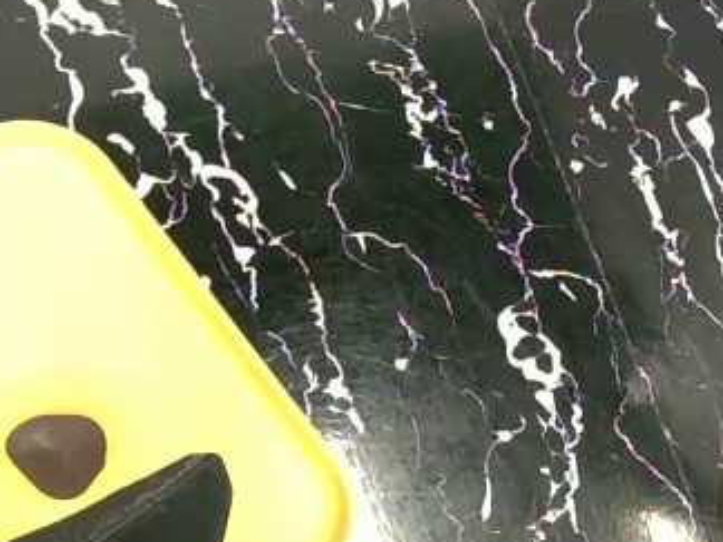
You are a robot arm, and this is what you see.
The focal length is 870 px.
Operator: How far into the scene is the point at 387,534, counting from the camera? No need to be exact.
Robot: 37 cm.
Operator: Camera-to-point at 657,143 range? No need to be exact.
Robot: 45 cm.
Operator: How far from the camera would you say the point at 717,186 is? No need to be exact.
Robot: 45 cm.
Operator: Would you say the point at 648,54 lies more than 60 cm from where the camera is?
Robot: No.
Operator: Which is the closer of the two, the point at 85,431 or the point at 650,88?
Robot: The point at 85,431.
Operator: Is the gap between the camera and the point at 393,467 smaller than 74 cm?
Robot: Yes.
